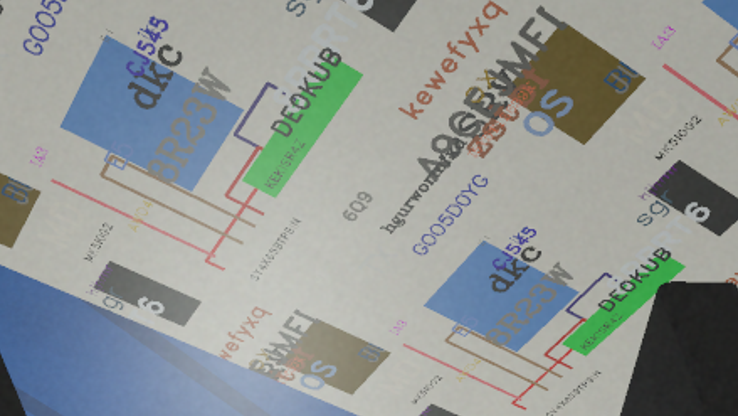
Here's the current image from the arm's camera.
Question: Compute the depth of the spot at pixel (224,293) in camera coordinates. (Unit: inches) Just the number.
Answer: 7.4

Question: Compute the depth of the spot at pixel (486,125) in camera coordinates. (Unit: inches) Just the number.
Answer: 6.4

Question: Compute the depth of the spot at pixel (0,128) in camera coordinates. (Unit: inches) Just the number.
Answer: 6.4

